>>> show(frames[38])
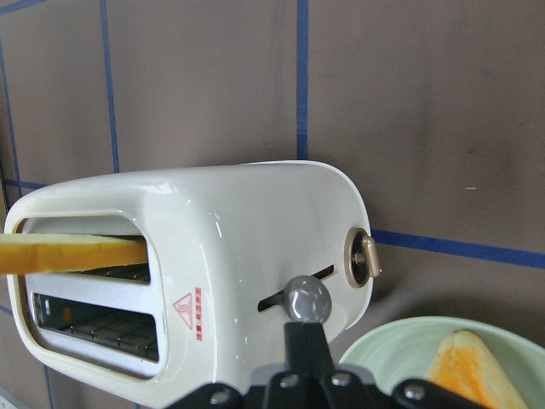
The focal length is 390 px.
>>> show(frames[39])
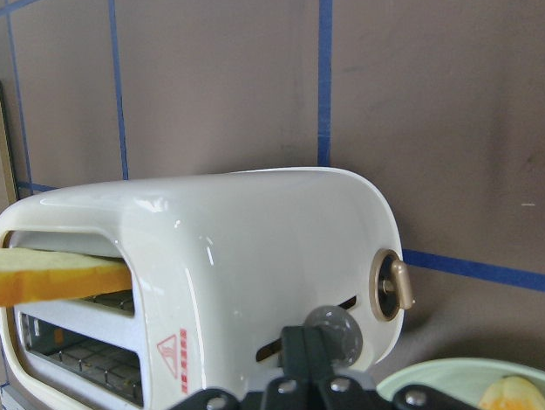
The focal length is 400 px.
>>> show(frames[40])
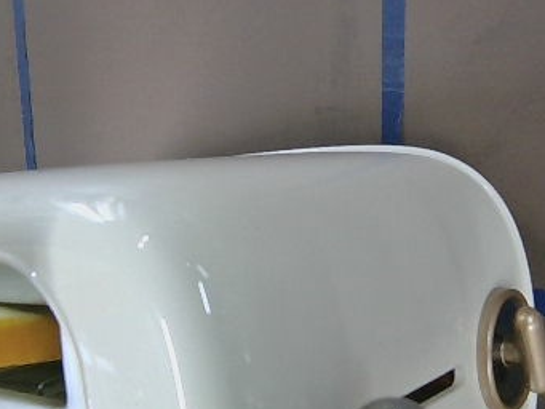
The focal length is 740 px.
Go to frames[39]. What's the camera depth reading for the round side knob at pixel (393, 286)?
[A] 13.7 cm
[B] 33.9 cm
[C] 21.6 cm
[C] 21.6 cm
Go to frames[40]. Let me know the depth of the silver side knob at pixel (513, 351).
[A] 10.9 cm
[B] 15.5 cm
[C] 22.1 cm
[C] 22.1 cm
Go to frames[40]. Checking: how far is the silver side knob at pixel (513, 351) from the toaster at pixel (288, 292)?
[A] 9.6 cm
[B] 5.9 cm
[A] 9.6 cm
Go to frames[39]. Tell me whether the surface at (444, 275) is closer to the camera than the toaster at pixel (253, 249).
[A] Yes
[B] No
[B] No
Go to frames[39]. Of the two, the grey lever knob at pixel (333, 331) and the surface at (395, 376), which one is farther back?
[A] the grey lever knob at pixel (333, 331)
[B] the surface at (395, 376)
[B] the surface at (395, 376)
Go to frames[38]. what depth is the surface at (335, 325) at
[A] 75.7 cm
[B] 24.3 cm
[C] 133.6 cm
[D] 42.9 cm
[B] 24.3 cm
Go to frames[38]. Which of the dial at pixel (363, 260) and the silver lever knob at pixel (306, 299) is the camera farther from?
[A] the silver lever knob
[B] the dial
[B] the dial
